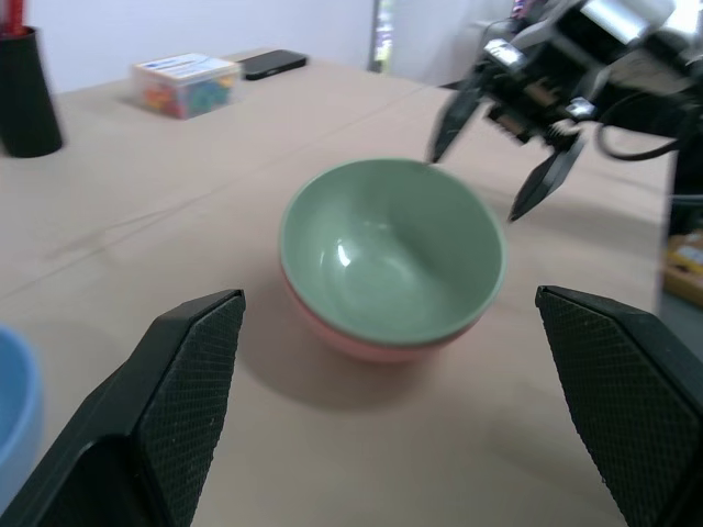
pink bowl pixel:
378,349
